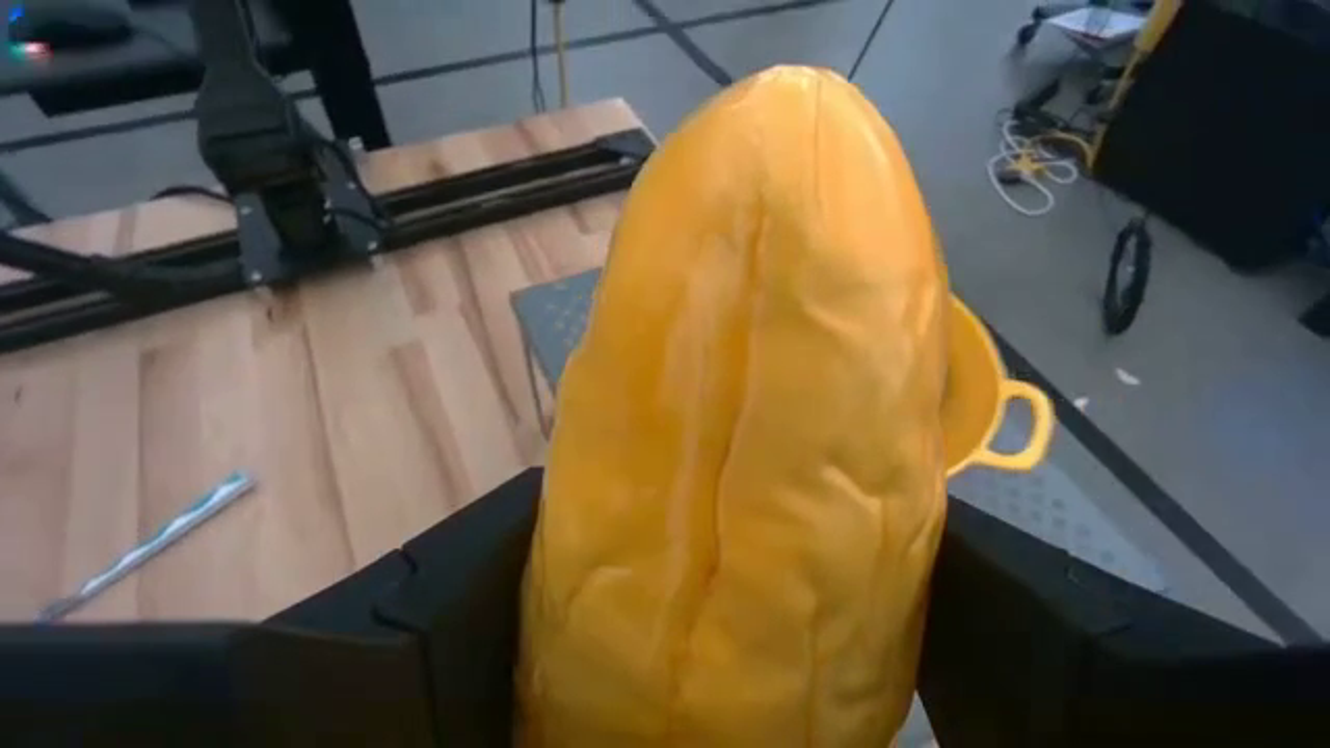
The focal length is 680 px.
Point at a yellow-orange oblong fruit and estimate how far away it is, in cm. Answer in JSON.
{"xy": [745, 499], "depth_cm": 6.6}
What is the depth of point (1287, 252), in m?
1.964
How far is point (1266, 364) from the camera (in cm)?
176.5
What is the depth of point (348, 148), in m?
0.761
